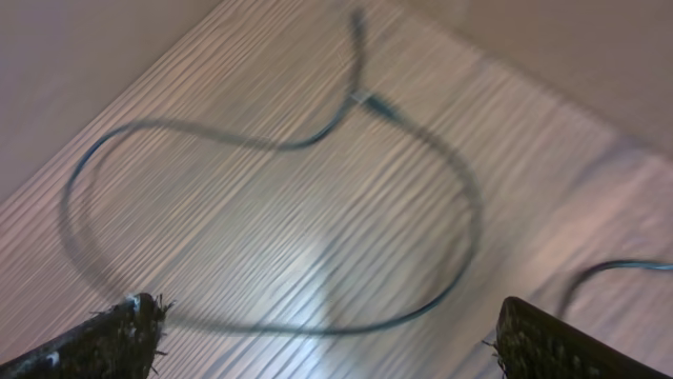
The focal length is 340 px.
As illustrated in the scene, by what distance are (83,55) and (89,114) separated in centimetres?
6.0

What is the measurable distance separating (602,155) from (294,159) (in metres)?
0.246

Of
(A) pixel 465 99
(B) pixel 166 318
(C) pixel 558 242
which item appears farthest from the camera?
(A) pixel 465 99

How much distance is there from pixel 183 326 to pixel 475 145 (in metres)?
0.277

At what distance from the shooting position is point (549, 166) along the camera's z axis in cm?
26.8

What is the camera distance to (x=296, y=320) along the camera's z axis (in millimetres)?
259

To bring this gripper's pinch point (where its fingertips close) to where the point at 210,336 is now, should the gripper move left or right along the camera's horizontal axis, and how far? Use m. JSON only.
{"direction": "left", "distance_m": 0.095}

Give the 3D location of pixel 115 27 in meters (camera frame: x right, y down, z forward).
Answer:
(-0.194, -0.142, 0.300)

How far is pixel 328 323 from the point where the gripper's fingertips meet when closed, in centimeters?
17.4

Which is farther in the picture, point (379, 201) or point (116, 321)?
point (379, 201)

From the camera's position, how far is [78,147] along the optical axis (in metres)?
0.330

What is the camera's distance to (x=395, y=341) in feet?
0.806

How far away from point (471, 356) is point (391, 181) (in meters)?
0.139

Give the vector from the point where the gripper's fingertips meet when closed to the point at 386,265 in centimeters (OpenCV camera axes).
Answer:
(4.1, 2.5, 16.7)

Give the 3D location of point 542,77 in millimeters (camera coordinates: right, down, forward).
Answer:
(175, -93, 284)

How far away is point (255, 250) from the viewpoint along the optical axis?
279mm

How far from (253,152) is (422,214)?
155 mm

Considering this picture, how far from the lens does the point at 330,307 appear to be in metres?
0.258

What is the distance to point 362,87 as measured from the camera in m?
0.310

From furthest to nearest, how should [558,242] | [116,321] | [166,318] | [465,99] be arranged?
[465,99] → [166,318] → [558,242] → [116,321]

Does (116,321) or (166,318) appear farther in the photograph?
(166,318)

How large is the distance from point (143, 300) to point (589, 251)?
0.285 metres

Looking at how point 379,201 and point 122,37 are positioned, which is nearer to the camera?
point 379,201

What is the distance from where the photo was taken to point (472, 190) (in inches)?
10.65

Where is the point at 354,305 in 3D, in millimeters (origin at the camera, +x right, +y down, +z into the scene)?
(16, 89, 257)

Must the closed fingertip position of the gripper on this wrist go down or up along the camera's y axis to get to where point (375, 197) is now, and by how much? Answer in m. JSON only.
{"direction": "up", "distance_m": 0.027}

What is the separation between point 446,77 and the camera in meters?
0.303
